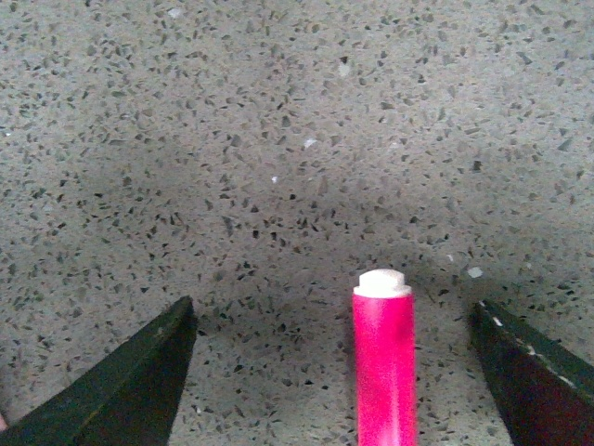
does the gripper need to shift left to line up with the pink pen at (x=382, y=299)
no

